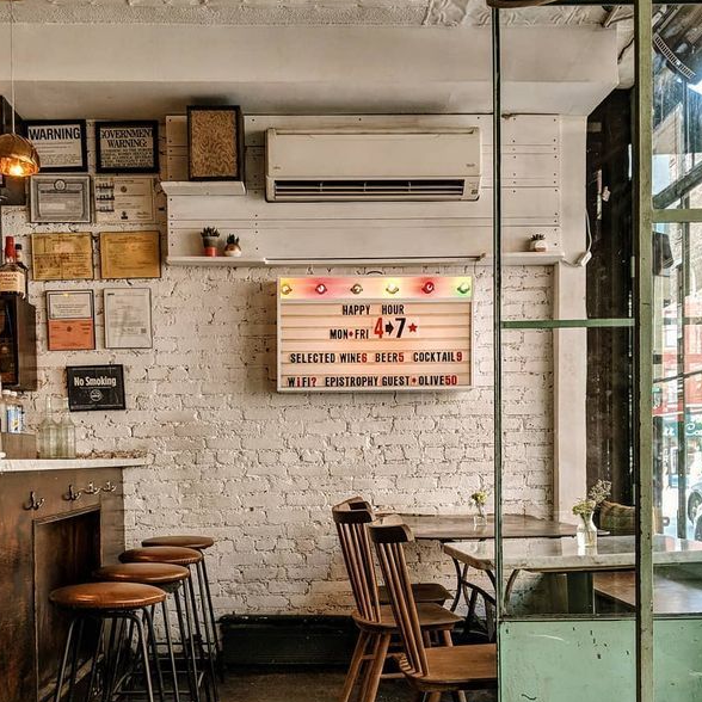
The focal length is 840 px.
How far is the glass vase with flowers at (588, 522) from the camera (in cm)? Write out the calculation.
Opposite edges: (597, 481), (580, 555)
Real size ≈ 26.4 cm
Size in pixels = √((597 - 580)² + (555 - 481)²) = 76 px
Distance = focal length · real size / size in pixels = 840 · 26.4 / 76 = 291.8 cm
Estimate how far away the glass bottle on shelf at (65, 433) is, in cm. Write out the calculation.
Opposite edges: (67, 409), (69, 458)
Real size ≈ 28.2 cm
Size in pixels = √((69 - 67)² + (458 - 409)²) = 49 px
Distance = focal length · real size / size in pixels = 840 · 28.2 / 49 = 483.4 cm
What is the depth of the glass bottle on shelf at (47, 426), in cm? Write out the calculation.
Opposite edges: (46, 394), (46, 458)
Real size ≈ 36.3 cm
Size in pixels = 458 - 394 = 64 px
Distance = focal length · real size / size in pixels = 840 · 36.3 / 64 = 476.4 cm
